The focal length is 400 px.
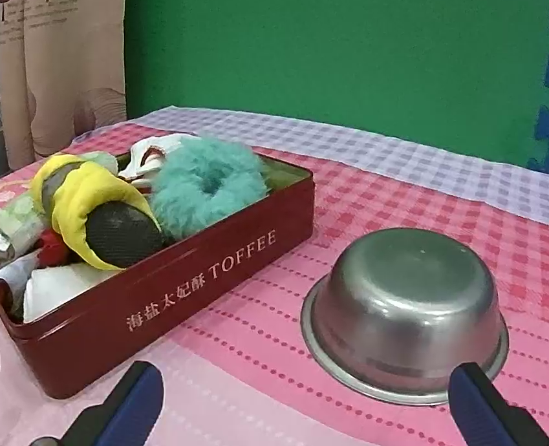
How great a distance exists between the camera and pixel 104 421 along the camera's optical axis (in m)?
0.077

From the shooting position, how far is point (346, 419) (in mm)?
170

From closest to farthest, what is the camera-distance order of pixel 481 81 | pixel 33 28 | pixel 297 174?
pixel 297 174, pixel 481 81, pixel 33 28

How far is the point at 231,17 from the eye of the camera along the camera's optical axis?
612 mm

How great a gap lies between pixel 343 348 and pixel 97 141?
0.521 meters

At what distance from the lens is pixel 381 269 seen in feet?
0.675

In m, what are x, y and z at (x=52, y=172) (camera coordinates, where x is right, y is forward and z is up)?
(-0.137, 0.216, 0.033)

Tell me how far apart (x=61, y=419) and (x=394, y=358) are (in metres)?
0.174

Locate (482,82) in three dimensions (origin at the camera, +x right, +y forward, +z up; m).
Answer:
(0.267, 0.447, 0.190)

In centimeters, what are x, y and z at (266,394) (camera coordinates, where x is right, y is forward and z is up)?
(-0.5, 18.5, -8.5)

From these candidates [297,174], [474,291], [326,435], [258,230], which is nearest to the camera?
[326,435]

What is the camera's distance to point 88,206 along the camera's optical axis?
0.691 ft

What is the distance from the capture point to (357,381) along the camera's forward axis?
0.189 m

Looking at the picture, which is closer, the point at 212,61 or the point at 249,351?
the point at 249,351

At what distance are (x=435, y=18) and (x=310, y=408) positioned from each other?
1.607ft

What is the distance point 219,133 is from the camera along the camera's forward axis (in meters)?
0.563

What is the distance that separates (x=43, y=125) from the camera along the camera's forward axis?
2.064 feet

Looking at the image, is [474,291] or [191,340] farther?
[191,340]

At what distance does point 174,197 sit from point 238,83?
1.549ft

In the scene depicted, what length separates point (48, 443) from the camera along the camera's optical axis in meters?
0.066

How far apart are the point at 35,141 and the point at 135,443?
71.9 centimetres

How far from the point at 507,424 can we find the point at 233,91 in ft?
2.214
